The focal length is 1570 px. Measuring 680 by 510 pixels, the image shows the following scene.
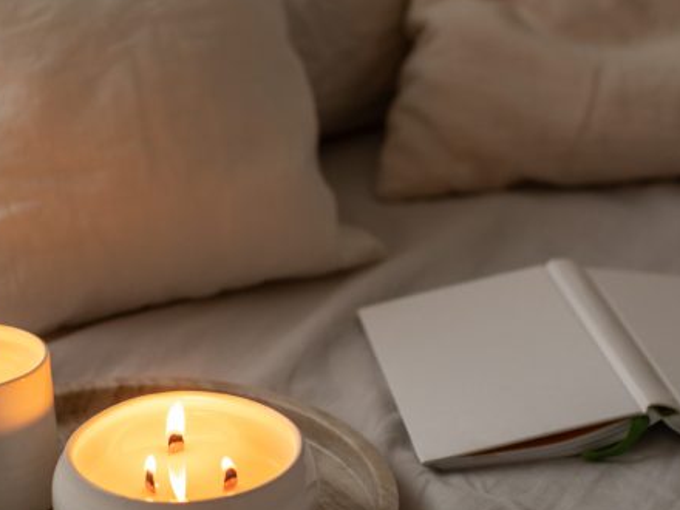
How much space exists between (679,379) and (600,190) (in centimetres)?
45

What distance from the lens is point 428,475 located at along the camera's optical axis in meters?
1.04

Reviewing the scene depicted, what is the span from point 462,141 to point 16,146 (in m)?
0.49

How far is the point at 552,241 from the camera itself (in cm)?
143

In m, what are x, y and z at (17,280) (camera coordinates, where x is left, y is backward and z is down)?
(0.25, -1.19, 0.02)

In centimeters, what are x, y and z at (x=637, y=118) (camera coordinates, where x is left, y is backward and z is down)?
(-28, -152, -13)

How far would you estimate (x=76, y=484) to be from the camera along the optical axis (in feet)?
2.76

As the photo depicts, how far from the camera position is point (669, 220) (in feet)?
4.84

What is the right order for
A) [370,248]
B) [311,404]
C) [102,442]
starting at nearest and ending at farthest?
1. [102,442]
2. [311,404]
3. [370,248]

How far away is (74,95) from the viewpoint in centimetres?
120

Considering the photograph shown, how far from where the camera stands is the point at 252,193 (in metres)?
1.26

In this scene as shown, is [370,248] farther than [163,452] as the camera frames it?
Yes

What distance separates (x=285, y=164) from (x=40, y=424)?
418 millimetres

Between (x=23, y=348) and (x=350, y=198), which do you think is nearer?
(x=23, y=348)

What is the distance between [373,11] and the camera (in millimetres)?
1577

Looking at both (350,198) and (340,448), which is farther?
(350,198)

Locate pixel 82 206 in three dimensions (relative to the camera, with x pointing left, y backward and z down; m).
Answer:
(0.20, -1.20, -0.04)

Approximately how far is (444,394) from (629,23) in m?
0.58

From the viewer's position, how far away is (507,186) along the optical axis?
155 centimetres

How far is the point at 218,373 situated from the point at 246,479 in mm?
261

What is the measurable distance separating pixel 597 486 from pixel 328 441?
177 mm

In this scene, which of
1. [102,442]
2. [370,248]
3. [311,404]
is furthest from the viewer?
[370,248]

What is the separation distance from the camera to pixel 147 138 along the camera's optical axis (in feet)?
4.00
